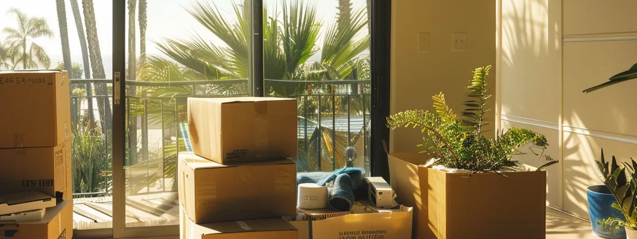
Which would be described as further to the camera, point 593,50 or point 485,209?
point 593,50

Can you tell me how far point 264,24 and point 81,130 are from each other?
3.88ft

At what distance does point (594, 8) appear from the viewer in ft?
13.9

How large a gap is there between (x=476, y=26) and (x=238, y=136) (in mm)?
1942

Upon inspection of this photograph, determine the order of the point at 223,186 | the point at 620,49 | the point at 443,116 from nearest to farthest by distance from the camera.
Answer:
the point at 223,186 < the point at 443,116 < the point at 620,49

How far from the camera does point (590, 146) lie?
4315 millimetres

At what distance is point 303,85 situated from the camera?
13.5ft

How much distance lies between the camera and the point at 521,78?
4.93m

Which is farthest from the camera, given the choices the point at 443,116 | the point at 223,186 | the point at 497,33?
the point at 497,33

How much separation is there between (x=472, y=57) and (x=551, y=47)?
2.20 feet

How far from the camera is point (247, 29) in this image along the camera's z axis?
159 inches

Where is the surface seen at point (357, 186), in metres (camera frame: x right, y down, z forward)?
(0.21, 0.36, 3.76)

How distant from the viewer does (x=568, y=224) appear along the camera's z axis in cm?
432

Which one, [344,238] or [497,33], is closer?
[344,238]

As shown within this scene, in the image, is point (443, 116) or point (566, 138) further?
point (566, 138)

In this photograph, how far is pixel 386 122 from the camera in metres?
4.17

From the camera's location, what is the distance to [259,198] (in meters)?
2.98

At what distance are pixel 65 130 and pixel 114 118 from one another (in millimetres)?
472

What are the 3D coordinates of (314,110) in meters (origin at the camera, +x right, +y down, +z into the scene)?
(-0.02, -0.05, 4.16)

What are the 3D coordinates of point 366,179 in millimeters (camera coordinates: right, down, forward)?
(259, 324, 3819)

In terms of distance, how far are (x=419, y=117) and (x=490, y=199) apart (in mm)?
509

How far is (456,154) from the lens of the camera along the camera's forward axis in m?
3.38

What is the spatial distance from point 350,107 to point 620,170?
1496mm
